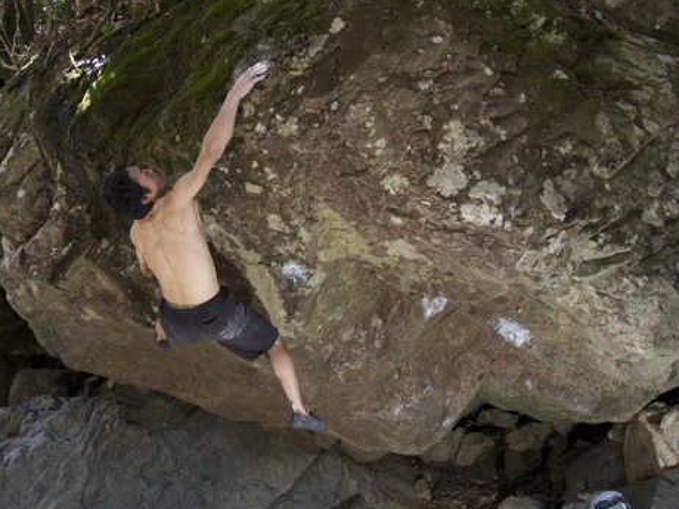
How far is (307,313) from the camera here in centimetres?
459

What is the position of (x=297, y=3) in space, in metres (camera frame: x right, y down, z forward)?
(-0.27, -1.60, 4.28)

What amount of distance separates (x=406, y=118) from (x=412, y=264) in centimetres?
107

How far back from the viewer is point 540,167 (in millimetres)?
3836

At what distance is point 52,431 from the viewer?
21.3 ft

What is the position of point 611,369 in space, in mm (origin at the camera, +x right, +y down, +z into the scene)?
(1819, 772, 4481)

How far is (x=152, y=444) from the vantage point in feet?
20.3

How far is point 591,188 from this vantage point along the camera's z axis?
3.86 meters

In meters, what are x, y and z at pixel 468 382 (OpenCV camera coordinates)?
(1.01, 1.01, 5.20)

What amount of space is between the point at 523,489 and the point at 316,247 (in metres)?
3.45

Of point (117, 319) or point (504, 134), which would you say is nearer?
point (504, 134)

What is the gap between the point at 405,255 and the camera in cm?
444

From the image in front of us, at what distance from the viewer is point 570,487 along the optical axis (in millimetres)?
5666

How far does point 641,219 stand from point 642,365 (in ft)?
3.23

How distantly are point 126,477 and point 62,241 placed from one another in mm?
2439

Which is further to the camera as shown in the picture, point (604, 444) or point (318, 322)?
point (604, 444)

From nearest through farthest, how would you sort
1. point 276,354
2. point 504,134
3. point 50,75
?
point 504,134 < point 276,354 < point 50,75

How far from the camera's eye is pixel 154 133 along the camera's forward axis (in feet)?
14.4

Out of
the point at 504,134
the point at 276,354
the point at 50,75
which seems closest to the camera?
the point at 504,134

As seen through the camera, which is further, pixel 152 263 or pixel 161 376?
pixel 161 376

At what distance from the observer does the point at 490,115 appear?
12.6 ft

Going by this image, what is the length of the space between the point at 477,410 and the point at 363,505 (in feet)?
5.05

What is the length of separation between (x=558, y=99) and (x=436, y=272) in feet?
4.43
